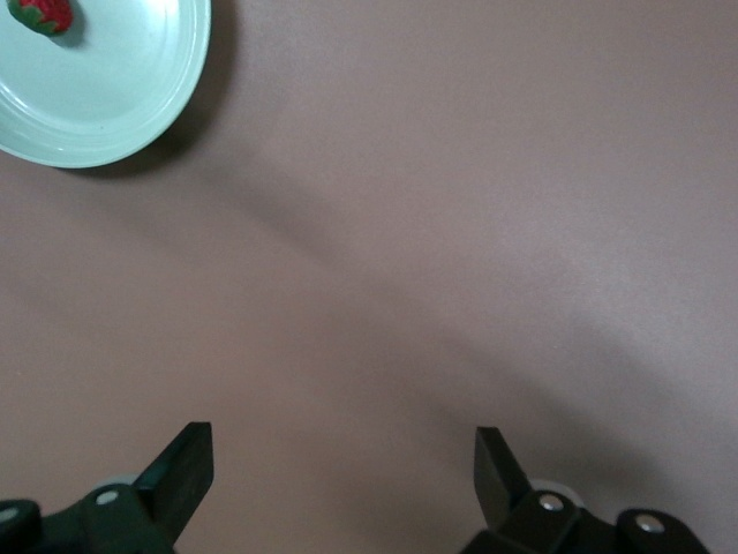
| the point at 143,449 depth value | 0.370 metres. |
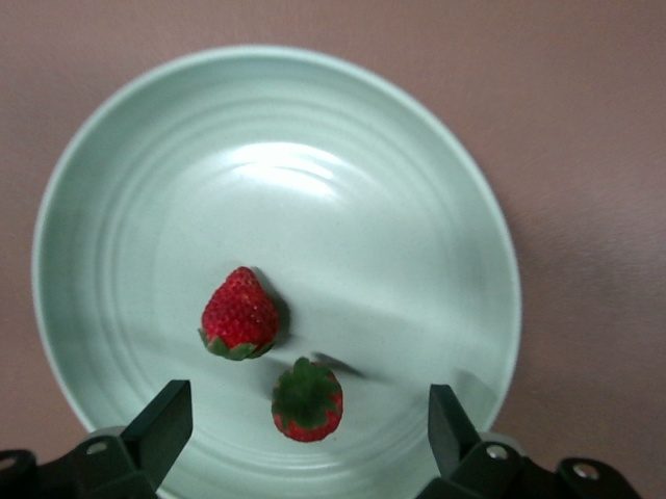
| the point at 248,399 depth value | 0.188 metres. |
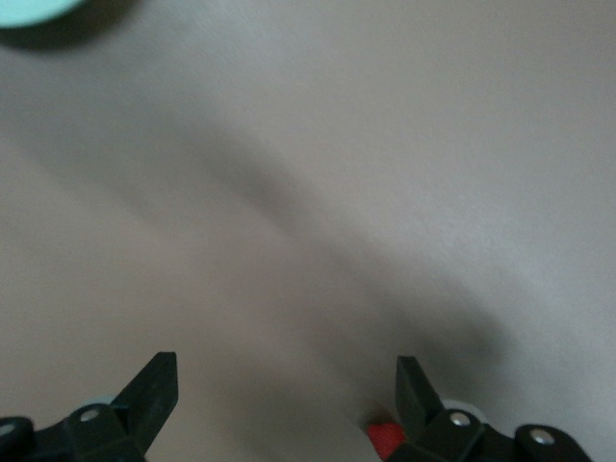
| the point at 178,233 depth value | 0.292 metres. |
